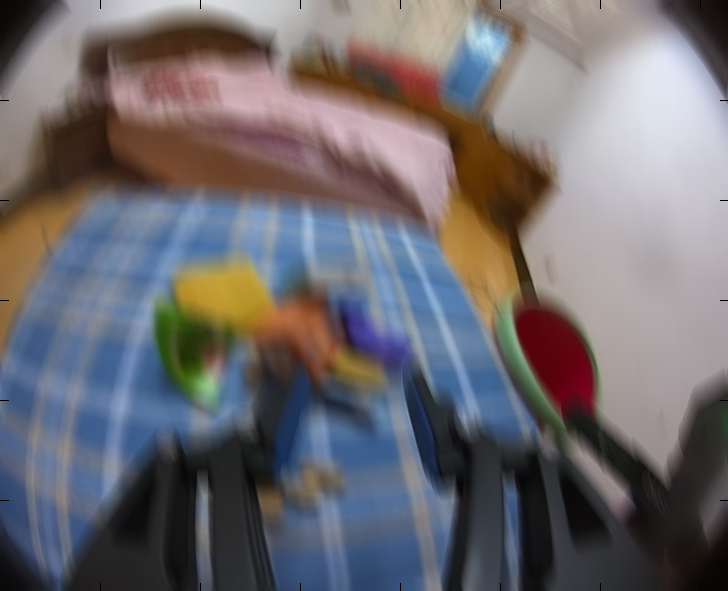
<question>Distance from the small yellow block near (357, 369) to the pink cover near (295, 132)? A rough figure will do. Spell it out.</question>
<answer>eight hundred seventy-three millimetres</answer>
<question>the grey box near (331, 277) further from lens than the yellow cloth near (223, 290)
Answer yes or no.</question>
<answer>no</answer>
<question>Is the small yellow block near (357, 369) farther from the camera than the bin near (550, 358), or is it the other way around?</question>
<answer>the bin</answer>
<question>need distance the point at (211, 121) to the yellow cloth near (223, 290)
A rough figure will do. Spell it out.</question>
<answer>one thousand two millimetres</answer>
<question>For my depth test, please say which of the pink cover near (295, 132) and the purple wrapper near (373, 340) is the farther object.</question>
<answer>the pink cover</answer>
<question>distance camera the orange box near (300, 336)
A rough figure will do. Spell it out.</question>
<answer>one hundred sixty-nine millimetres</answer>
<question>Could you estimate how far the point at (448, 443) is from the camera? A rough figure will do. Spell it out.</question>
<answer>seventy-two millimetres</answer>
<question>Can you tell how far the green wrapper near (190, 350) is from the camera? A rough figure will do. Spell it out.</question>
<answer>one hundred seventy-three millimetres</answer>
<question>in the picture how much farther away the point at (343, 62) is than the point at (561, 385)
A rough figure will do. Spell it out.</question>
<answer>two thousand seventy-nine millimetres</answer>
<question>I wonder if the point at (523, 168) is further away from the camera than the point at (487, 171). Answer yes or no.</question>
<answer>no</answer>
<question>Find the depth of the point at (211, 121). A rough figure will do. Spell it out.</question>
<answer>seven hundred ninety-nine millimetres</answer>
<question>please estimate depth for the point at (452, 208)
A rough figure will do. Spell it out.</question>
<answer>two thousand three hundred thirty-five millimetres</answer>
